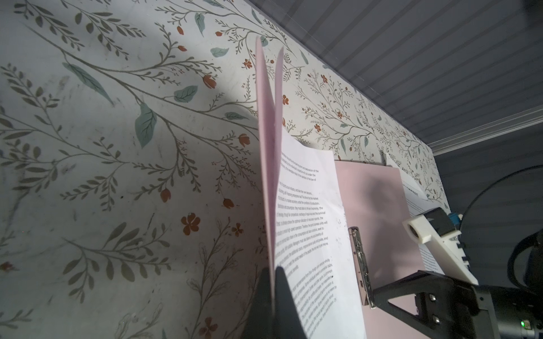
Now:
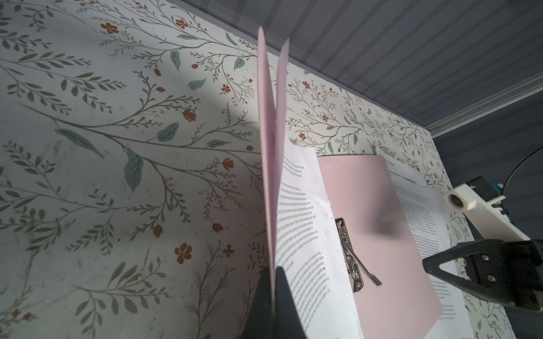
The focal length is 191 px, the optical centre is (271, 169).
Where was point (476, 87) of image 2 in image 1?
[481, 110]
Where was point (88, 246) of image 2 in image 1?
[86, 197]
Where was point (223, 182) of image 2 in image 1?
[238, 158]
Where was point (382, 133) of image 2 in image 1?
[390, 141]
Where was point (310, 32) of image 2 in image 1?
[334, 26]
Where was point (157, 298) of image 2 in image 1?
[158, 268]
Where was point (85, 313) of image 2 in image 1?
[75, 272]
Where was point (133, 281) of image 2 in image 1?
[133, 245]
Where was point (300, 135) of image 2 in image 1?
[316, 126]
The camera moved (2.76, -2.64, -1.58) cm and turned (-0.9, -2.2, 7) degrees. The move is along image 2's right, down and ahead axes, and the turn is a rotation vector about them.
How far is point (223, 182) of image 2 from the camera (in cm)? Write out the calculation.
Same point in image 1: (238, 158)
Lens distortion: small
Without the rotation = (238, 158) rotated by (0.9, 2.2, -7) degrees = (244, 159)
Disparity in y = 159 - 182 = -23 px
Pixels from centre = 159 - 169 = -10 px
Depth = (focal length * move down - pixels from centre * move ahead) / disparity = (191 * (-2.64) - (-10) * (-1.58)) / (-23) = (-504.24 - 15.8) / (-23) = -520.04 / (-23) = 22.6 cm
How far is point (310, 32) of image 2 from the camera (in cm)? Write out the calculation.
Same point in image 1: (334, 26)
Lens distortion: small, but non-square pixels can throw off triangulation
Depth by eye: about 39.4 cm
